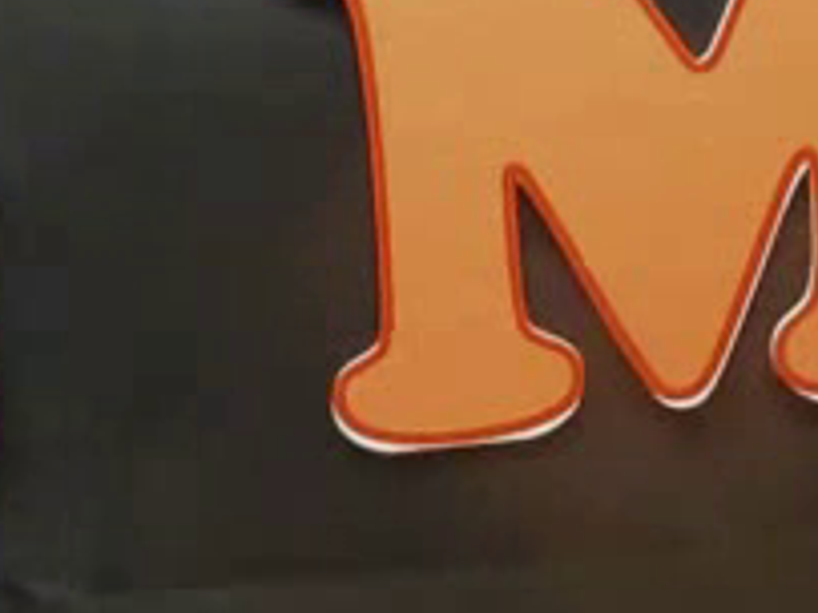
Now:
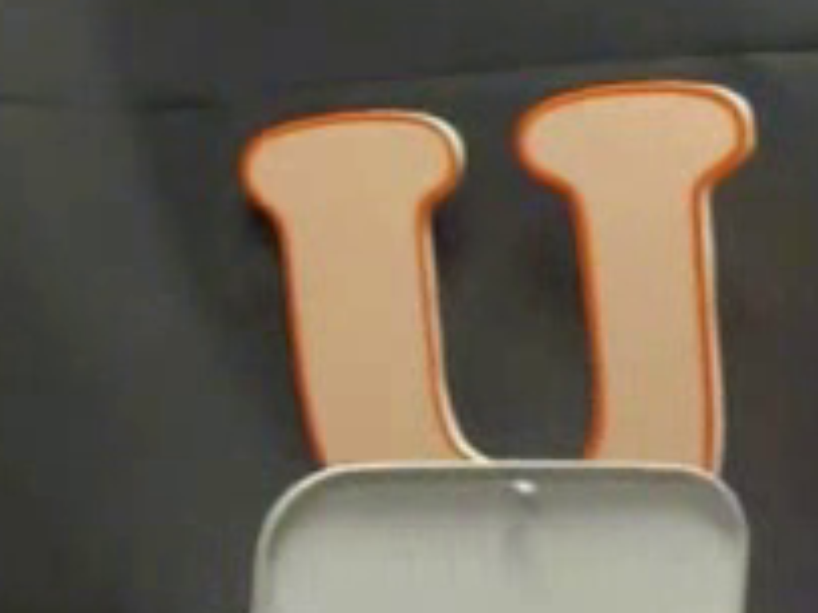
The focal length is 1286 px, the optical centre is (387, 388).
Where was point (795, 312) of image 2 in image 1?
[37, 186]
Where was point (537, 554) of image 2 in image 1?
out of view
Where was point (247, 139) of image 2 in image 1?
out of view
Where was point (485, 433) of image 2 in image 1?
out of view
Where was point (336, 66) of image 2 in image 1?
out of view
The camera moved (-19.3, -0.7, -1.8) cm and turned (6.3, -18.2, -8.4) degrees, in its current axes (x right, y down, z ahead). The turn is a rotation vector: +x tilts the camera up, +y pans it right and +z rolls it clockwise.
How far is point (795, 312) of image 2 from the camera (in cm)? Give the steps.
Match in image 1: (37, 186)
Lens distortion: too large to triangulate
Depth ≈ 71.1 cm
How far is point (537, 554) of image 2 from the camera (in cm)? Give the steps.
Match in image 1: out of view, so can't triangulate
Depth ≈ 52.7 cm
